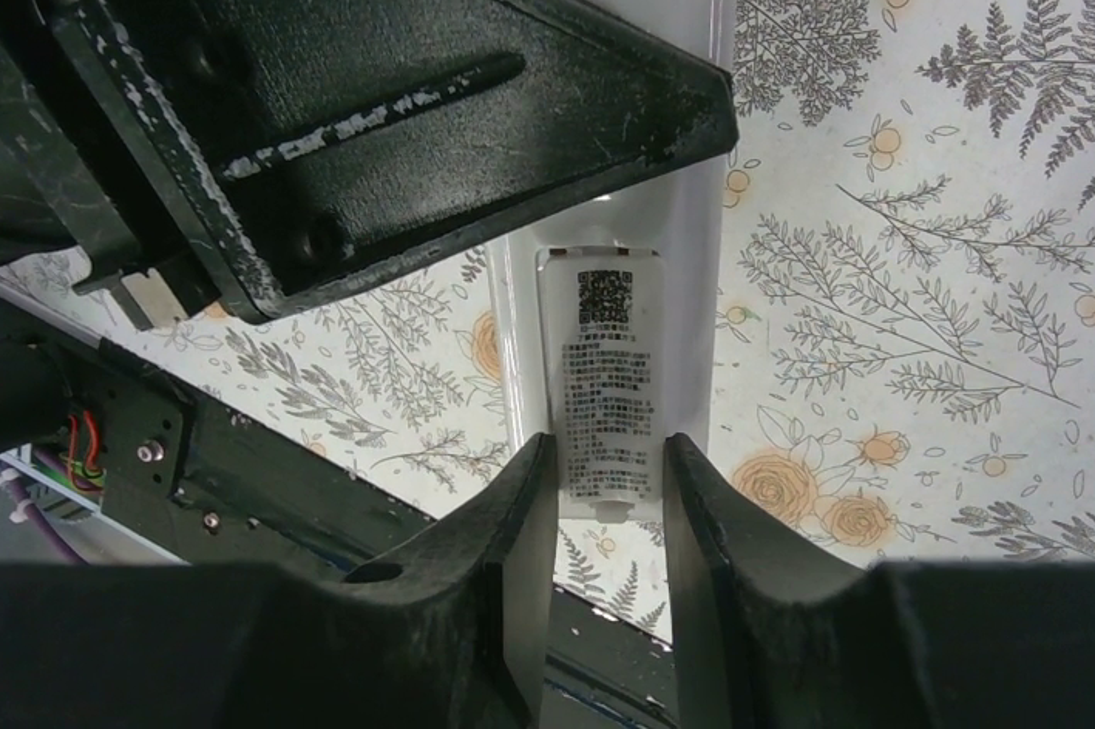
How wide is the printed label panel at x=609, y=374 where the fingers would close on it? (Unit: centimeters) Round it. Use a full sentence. A gripper closing on the printed label panel at x=609, y=374 needs an opening of about 2 centimeters.
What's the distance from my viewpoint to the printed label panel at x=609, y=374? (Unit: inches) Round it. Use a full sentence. Looking through the camera, the printed label panel at x=609, y=374 is about 5 inches away.
